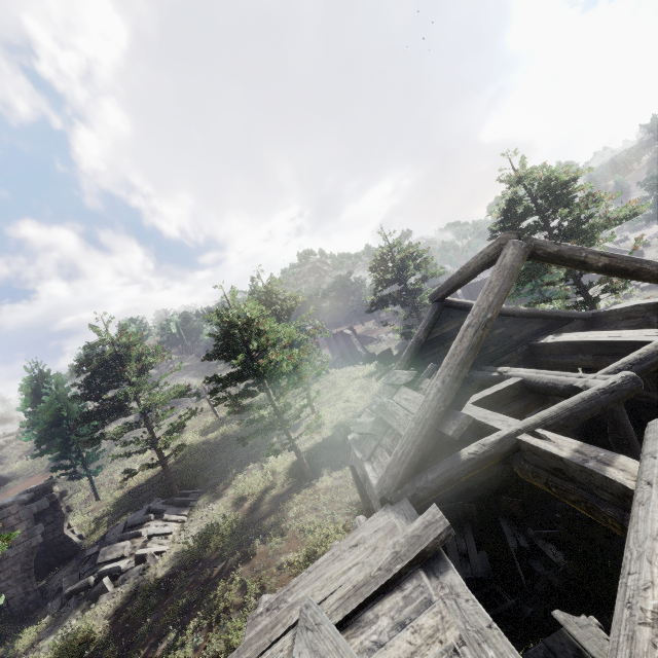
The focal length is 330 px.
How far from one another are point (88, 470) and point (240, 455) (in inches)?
440

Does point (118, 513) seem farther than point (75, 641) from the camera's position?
Yes

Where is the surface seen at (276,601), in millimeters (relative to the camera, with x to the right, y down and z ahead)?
(-772, 3980, 4797)

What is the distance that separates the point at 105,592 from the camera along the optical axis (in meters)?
13.4

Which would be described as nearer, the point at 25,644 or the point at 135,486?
the point at 25,644

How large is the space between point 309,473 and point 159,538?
7.56 meters

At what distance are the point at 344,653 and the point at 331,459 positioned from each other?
1388cm

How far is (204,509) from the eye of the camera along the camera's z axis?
1645 cm

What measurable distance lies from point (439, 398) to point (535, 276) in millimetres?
14017

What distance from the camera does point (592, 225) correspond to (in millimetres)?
14086

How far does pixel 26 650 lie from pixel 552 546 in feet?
62.2

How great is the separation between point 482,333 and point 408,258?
59.7 feet

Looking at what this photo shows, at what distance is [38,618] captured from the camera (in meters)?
13.8

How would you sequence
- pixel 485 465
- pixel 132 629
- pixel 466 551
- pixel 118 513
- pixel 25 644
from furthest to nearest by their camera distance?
pixel 118 513 > pixel 25 644 > pixel 132 629 > pixel 466 551 > pixel 485 465

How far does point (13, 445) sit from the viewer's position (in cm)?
6444

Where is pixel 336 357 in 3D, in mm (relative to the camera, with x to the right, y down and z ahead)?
(1094, 4012, 46688)

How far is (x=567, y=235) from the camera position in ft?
48.0

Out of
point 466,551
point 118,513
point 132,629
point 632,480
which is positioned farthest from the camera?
point 118,513

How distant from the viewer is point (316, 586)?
4.49 metres

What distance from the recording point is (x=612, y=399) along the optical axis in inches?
224

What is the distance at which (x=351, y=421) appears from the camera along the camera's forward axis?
2119 cm

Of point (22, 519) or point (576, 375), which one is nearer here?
point (576, 375)

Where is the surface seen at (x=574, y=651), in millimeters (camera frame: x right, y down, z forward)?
(3695, 4856, 4957)
